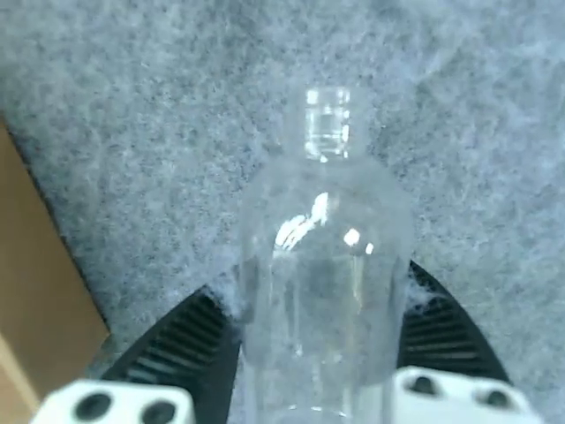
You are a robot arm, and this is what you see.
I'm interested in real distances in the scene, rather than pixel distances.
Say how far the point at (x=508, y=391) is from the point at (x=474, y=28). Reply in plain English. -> The 3D distance between the point at (x=508, y=391) and the point at (x=474, y=28) comes to 0.089 meters.
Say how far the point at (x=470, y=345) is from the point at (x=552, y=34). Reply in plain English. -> The 3D distance between the point at (x=470, y=345) and the point at (x=552, y=34) comes to 0.084 meters.
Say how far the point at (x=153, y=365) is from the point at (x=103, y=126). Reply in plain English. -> The 3D distance between the point at (x=153, y=365) and the point at (x=103, y=126) comes to 0.078 meters.
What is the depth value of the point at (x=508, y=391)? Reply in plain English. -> The camera's distance to the point at (x=508, y=391) comes out to 0.074 meters.
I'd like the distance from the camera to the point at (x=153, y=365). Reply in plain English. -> From the lens, the point at (x=153, y=365) is about 0.088 meters away.
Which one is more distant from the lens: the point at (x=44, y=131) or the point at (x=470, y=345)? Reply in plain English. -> Of the point at (x=44, y=131) and the point at (x=470, y=345), the camera is farther from the point at (x=44, y=131).
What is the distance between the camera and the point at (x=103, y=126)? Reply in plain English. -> Along the camera's viewing axis, the point at (x=103, y=126) is 0.127 meters out.
